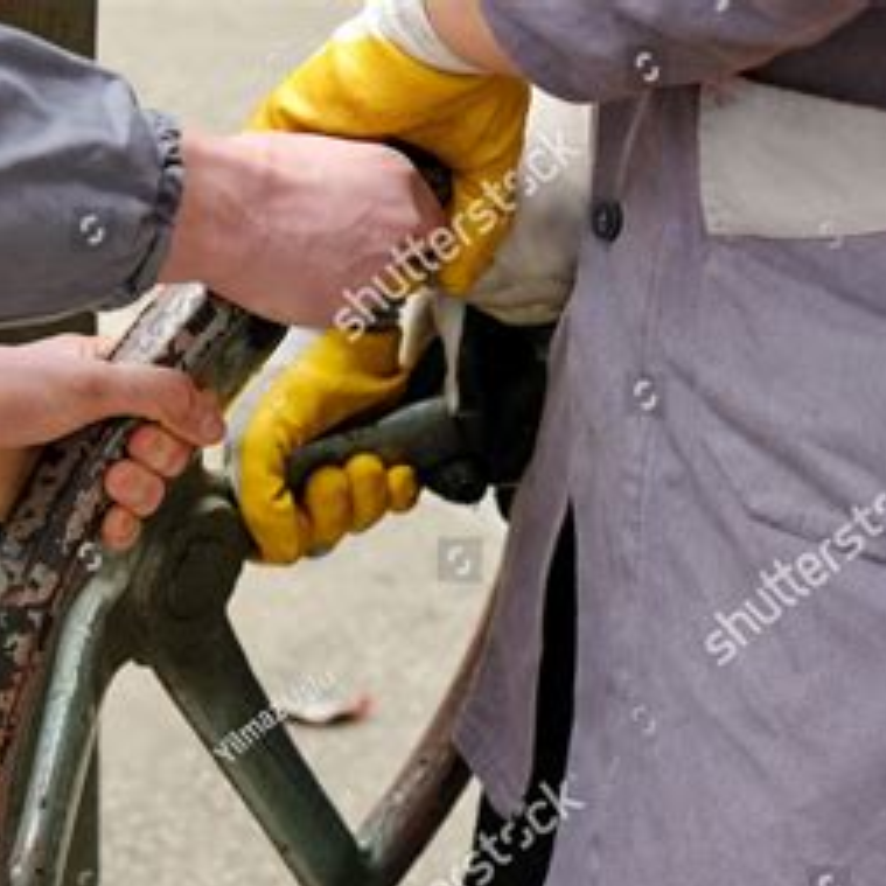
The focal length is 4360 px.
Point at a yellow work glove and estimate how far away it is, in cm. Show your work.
Pixel: (418, 120)
Endpoints: (316, 54), (513, 208)
Apparent size = √((513 − 316)² + (208 − 54)²) = 250 px
Physical size ≈ 11.4 cm
Depth = focal length × physical size / apparent size = 4360 × 11.4 / 250 = 198.8 cm
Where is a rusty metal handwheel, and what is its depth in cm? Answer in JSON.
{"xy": [50, 737], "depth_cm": 200.3}
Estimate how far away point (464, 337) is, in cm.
214.2
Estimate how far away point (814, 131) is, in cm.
190.7
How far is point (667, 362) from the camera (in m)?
1.964
